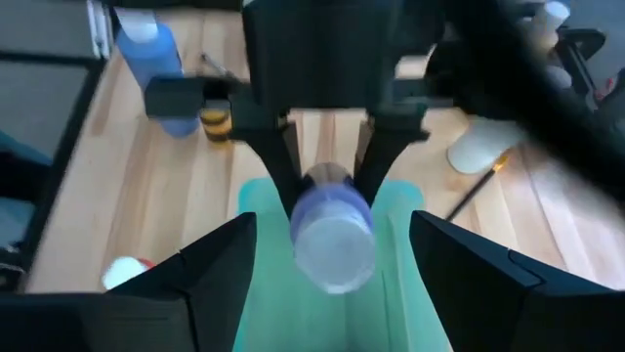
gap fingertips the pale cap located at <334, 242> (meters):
0.008
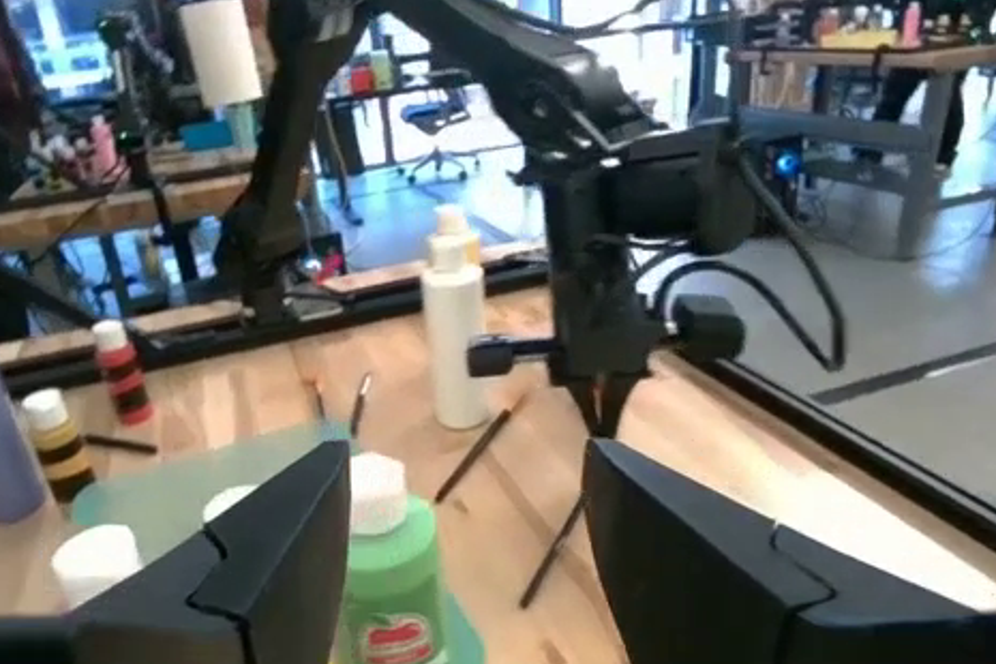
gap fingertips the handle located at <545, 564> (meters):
0.362
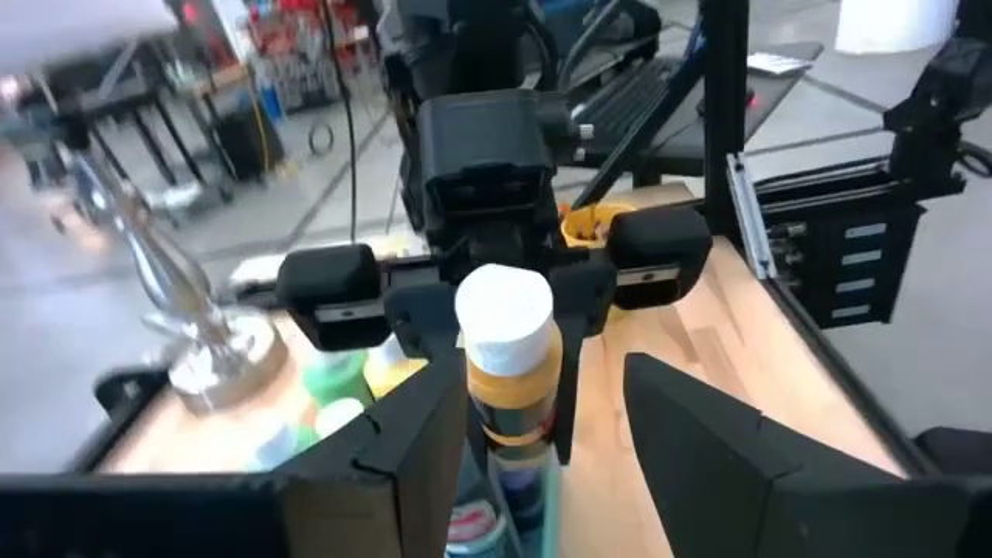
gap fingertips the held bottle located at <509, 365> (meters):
0.021
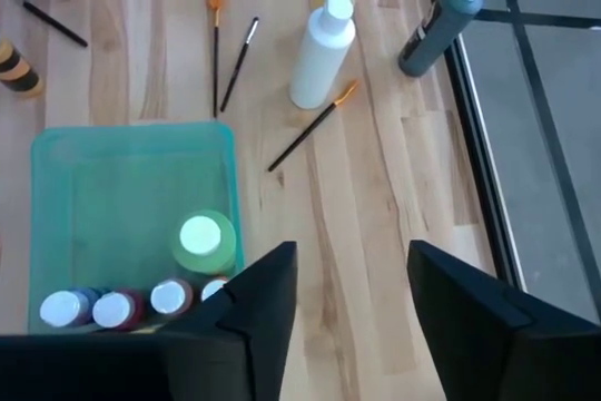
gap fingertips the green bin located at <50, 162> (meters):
0.394
